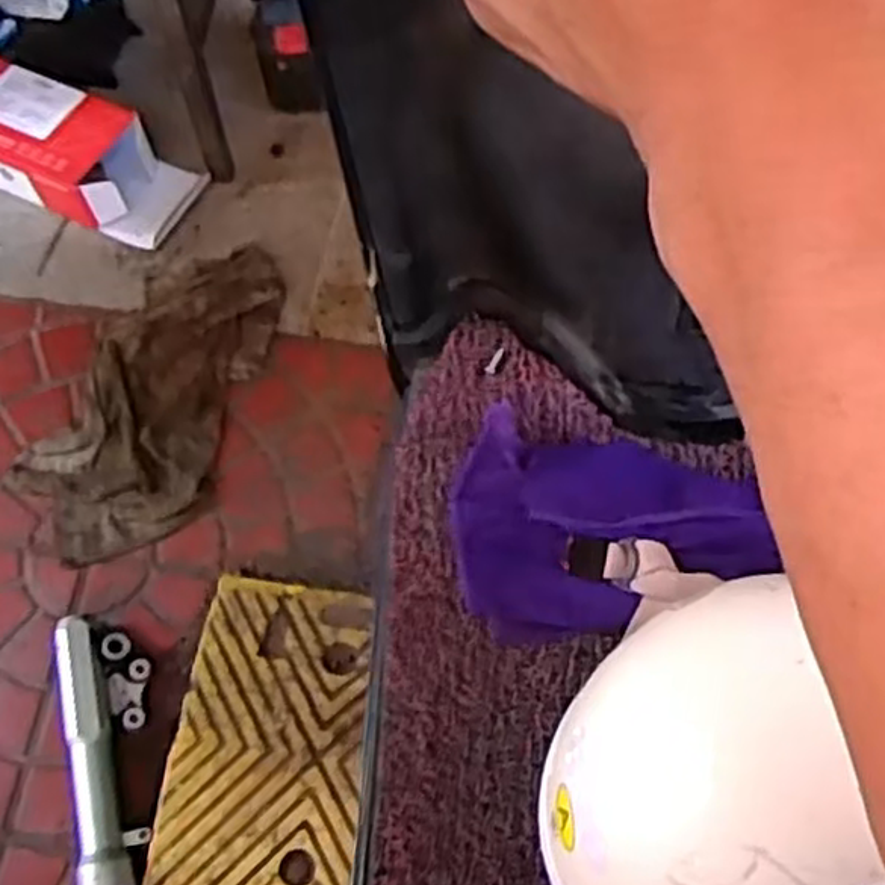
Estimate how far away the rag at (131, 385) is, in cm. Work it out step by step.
Edge pixels: (260, 247), (59, 559)
True span ≈ 35.8 cm
Span in the image = √((260 - 59)² + (559 - 247)²) = 371 px
Focal length ≈ 1030 px
Distance = focal length × true span / span in the image = 1030 × 35.8 / 371 = 99.4 cm
